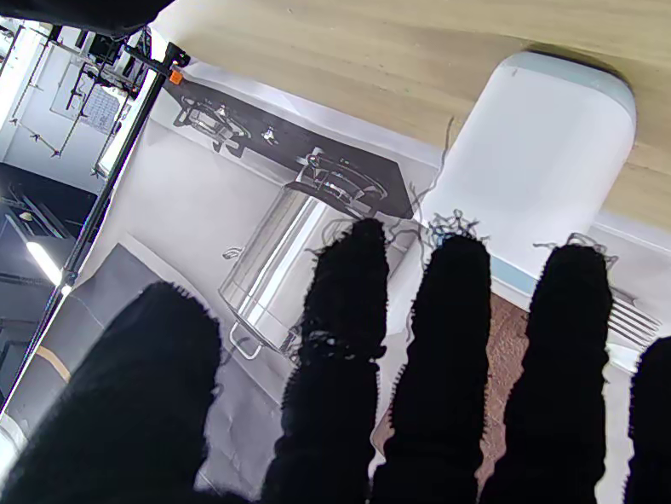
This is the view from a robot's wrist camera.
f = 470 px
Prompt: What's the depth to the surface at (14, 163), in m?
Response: roughly 5.144 m

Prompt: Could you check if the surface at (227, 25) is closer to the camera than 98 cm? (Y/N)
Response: Y

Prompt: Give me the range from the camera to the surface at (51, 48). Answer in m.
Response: roughly 4.780 m

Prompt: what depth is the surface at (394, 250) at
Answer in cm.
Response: roughly 66.8 cm

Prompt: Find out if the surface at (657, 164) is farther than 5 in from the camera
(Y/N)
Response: Y

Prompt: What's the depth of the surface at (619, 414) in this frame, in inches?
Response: roughly 18.1 in

